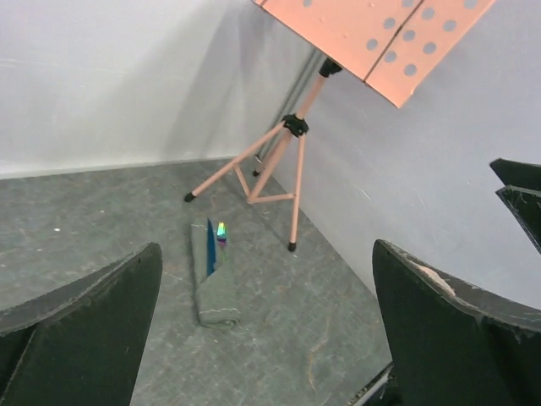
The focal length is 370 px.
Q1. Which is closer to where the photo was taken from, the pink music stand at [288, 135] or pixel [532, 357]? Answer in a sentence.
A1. Between the pink music stand at [288, 135] and pixel [532, 357], the one more in the foreground is pixel [532, 357].

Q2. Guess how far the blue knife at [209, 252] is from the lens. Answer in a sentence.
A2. Measured from the camera, the blue knife at [209, 252] is 81.2 cm away.

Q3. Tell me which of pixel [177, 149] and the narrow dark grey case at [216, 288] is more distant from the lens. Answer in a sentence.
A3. Of the pair pixel [177, 149] and the narrow dark grey case at [216, 288], the one farther out is pixel [177, 149].

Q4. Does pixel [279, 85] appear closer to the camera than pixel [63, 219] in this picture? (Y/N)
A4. N

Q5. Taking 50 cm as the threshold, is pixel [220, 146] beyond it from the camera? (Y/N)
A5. Y

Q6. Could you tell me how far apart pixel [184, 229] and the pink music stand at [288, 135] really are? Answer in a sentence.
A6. As the crow flies, pixel [184, 229] to the pink music stand at [288, 135] is 31.9 cm.

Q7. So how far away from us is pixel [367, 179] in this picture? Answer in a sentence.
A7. The camera depth at pixel [367, 179] is 97.0 cm.

